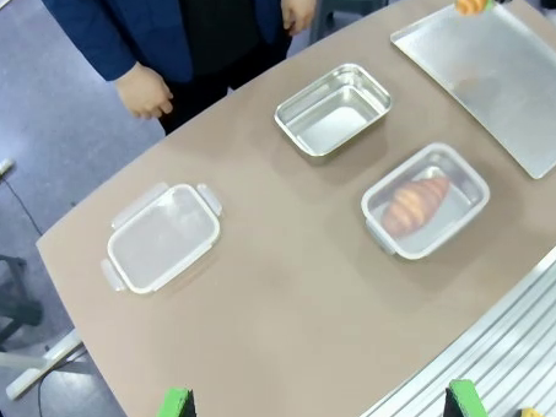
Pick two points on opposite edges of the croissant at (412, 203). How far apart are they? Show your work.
Actual span ≈ 7.6 cm
Opposite edges: (394, 193), (434, 215)
Apparent span = √((434 - 394)² + (215 - 193)²) = 46 px
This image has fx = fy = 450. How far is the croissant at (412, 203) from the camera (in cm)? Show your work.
Distance from the camera = focal length × actual span / apparent span = 450 × 7.6 / 46 = 74.3 cm
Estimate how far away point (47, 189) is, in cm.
171.7
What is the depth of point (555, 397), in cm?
77.8
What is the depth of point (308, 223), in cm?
72.7
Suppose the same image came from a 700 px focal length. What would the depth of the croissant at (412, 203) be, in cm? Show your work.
Distance from the camera = focal length × actual span / apparent span = 700 × 7.6 / 46 = 115.7 cm
